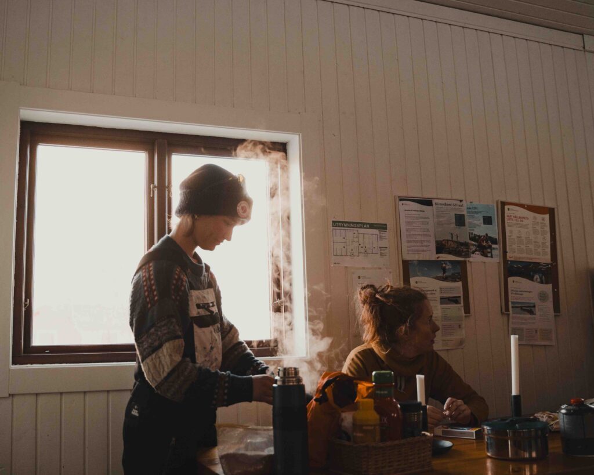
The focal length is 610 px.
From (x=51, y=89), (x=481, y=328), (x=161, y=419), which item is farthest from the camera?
(x=481, y=328)

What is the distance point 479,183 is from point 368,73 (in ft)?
2.83

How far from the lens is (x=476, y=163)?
134 inches

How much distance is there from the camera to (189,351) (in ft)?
6.35

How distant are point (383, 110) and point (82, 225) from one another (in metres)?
1.63

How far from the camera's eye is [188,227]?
2.09m

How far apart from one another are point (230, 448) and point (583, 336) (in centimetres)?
261

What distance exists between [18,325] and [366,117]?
6.30ft

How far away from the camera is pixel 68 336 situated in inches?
102

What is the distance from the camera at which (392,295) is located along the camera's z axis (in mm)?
2645

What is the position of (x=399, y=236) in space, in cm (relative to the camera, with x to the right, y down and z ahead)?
(52, -1, 313)

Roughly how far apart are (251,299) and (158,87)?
1077 mm

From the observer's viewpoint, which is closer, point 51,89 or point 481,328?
point 51,89

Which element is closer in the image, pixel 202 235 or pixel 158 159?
pixel 202 235

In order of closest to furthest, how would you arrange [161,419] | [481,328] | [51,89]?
[161,419] → [51,89] → [481,328]

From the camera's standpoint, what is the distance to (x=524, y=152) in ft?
11.6

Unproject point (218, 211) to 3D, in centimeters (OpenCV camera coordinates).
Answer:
(-27, -9, 208)

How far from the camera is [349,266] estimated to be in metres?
2.99

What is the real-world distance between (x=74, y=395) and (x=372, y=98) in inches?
79.8

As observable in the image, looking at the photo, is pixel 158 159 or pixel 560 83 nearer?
pixel 158 159

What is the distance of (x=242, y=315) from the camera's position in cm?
291

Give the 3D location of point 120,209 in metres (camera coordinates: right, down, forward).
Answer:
(-0.80, -0.13, 2.79)

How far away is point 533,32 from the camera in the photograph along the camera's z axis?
3.72 metres
